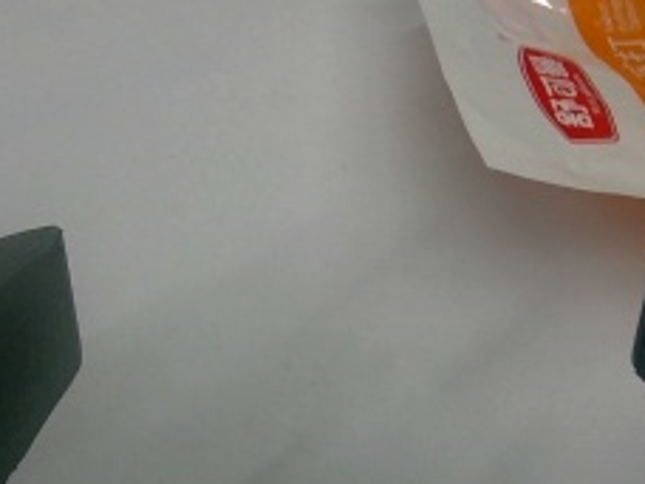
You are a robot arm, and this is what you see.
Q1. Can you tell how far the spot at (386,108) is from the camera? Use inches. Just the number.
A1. 8.6

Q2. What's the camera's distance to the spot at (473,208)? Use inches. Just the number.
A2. 7.4

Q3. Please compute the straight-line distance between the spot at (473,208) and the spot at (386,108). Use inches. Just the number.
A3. 2.1

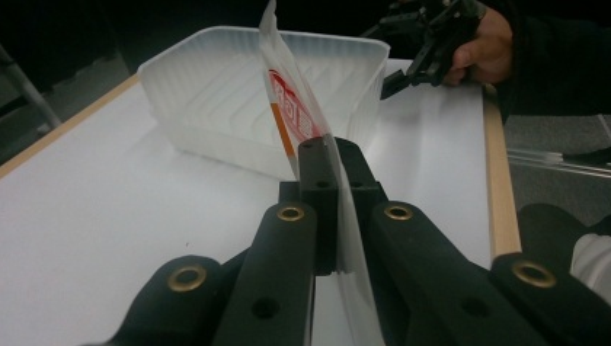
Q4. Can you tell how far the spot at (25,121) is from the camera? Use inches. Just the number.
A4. 69.8

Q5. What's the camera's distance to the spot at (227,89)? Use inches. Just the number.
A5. 15.6

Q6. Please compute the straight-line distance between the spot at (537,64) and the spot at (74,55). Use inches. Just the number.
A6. 107.3

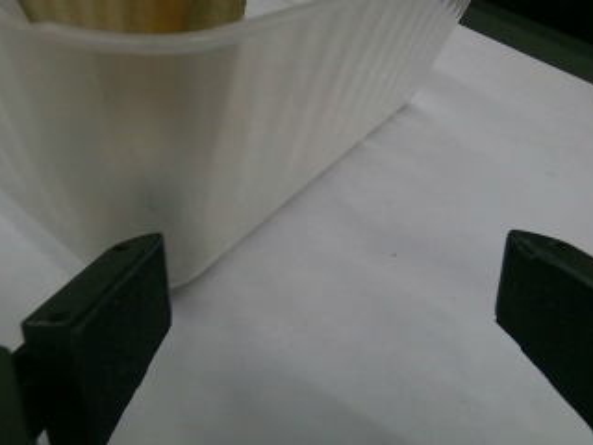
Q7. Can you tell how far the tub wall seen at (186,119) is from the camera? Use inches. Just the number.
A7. 3.3

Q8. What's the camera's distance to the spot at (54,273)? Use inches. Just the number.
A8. 5.2

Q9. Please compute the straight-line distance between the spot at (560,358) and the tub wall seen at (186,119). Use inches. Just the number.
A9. 3.5

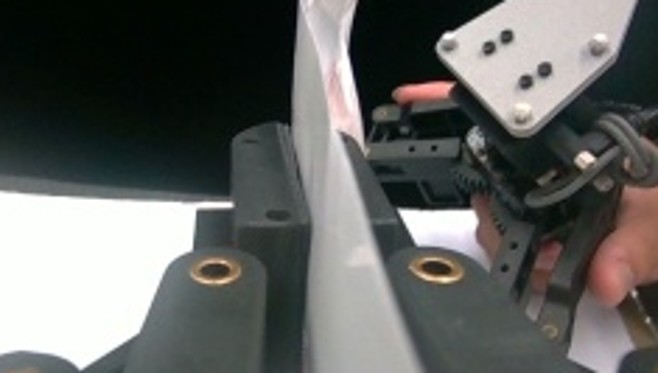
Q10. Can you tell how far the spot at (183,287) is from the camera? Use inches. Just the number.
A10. 2.8

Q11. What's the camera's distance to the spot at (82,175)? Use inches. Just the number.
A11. 51.7

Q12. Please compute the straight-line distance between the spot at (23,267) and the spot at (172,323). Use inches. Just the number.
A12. 12.5

